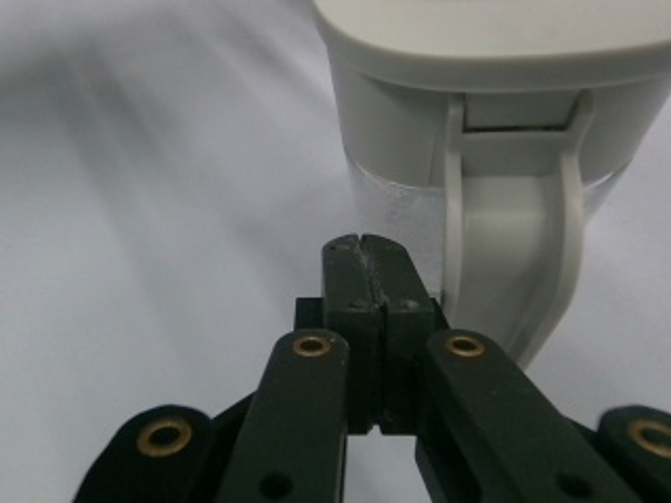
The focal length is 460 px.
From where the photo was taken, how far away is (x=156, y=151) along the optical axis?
8.78 inches

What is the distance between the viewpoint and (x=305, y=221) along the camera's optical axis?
19.0 cm

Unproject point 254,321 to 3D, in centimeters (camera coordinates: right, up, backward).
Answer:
(-3.1, -2.7, -17.2)

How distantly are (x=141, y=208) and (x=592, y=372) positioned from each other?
0.191 meters

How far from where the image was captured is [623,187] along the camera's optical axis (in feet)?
0.573

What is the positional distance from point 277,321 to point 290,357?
0.102 m

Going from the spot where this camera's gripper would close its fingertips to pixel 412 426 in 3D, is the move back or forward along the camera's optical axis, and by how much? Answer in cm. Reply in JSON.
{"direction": "back", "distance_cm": 3.2}

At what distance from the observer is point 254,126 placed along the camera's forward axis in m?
0.220

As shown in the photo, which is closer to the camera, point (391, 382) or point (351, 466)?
point (391, 382)

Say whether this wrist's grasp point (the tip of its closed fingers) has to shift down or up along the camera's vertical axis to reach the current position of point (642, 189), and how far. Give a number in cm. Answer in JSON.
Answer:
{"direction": "up", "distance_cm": 3.0}

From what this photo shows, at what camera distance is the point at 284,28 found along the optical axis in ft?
0.825

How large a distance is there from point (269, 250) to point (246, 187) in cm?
3.5

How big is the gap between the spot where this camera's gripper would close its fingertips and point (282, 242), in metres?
0.080

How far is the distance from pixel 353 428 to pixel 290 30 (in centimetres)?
22.9

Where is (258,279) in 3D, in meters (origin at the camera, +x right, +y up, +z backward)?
(-0.030, -0.011, -0.180)

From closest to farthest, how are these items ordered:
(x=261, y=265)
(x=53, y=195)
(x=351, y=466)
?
(x=351, y=466) → (x=261, y=265) → (x=53, y=195)

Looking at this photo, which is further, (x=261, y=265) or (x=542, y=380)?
(x=261, y=265)

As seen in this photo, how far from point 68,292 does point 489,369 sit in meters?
0.186

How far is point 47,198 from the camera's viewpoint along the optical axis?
221mm

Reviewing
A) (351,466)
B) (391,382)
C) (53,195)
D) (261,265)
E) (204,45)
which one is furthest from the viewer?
(204,45)

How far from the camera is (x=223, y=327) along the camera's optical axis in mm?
173

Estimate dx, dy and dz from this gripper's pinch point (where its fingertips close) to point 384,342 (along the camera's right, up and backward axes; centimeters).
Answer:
(0.3, -1.0, 3.1)

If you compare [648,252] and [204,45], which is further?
[204,45]

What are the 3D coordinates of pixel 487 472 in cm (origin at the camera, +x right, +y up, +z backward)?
(1.7, -2.5, -5.2)

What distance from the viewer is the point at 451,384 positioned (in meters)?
0.064

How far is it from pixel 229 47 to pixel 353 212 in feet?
0.439

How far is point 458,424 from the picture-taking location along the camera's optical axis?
0.197 ft
